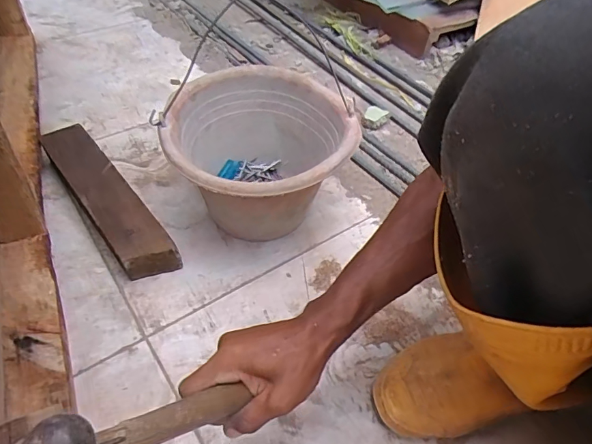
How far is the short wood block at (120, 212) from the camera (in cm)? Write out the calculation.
Opposite edges: (62, 128), (160, 273)
Real size ≈ 25.5 cm
Size in pixels = √((160 − 62)² + (273 − 128)²) = 175 px
Focal length ≈ 440 px
Depth = focal length × real size / size in pixels = 440 × 25.5 / 175 = 64.1 cm
